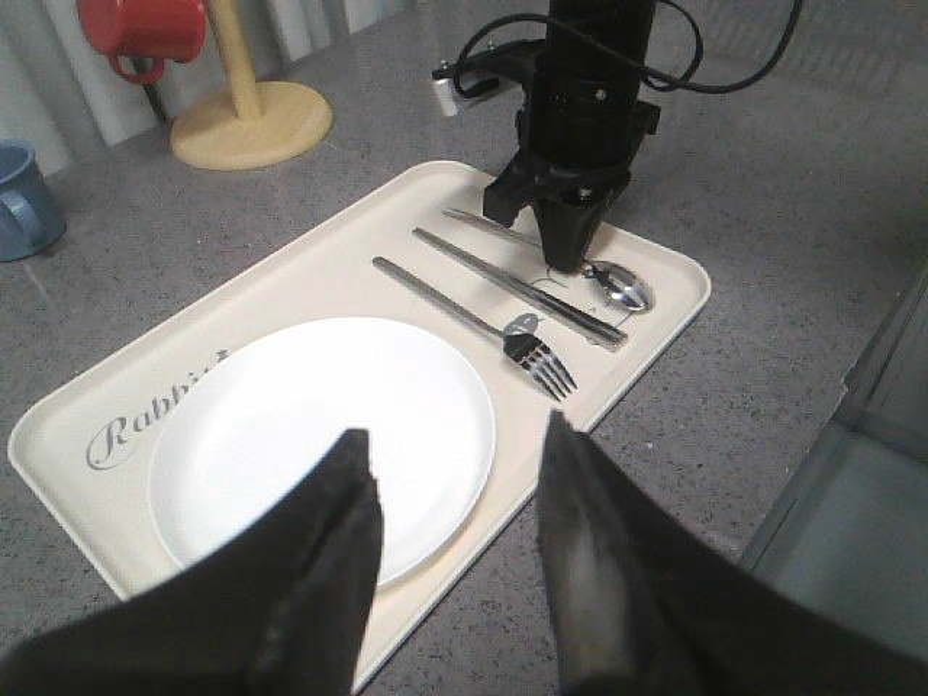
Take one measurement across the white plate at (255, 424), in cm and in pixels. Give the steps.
Actual span ≈ 18.0 cm
Edge pixels: (163, 431), (490, 462)
Span in the image = √((490 - 163)² + (462 - 431)²) = 328 px
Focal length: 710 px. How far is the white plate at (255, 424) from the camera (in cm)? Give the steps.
Depth = focal length × actual span / span in the image = 710 × 18.0 / 328 = 39.0 cm
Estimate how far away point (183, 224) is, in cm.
57.4
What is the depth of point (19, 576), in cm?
35.5
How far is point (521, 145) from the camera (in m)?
0.433
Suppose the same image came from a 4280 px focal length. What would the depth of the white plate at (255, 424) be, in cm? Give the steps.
Depth = focal length × actual span / span in the image = 4280 × 18.0 / 328 = 234.9 cm
